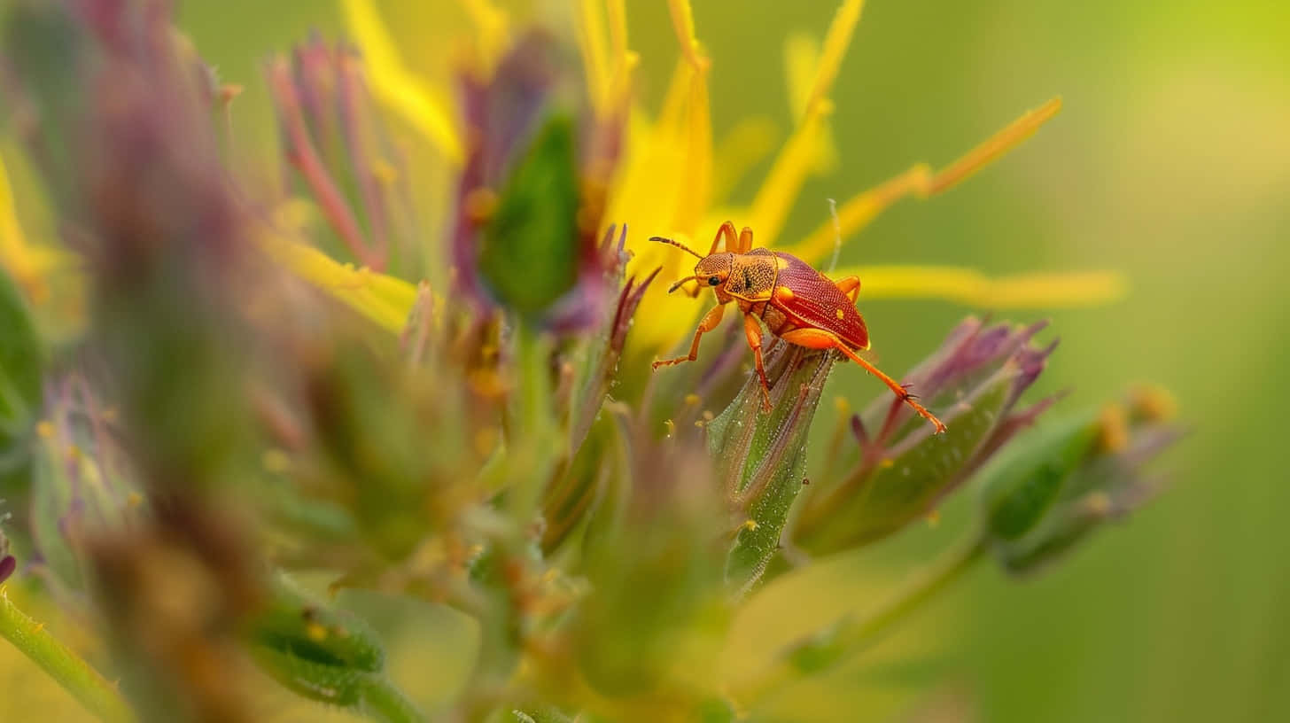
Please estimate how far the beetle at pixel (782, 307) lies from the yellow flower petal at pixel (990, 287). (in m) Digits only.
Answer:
0.015
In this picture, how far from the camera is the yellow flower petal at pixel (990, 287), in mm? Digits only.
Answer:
77
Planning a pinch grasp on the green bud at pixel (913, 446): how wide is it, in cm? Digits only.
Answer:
0.4
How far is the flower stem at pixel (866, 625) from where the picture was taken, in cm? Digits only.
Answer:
6.9
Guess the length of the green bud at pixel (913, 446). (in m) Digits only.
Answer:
0.011
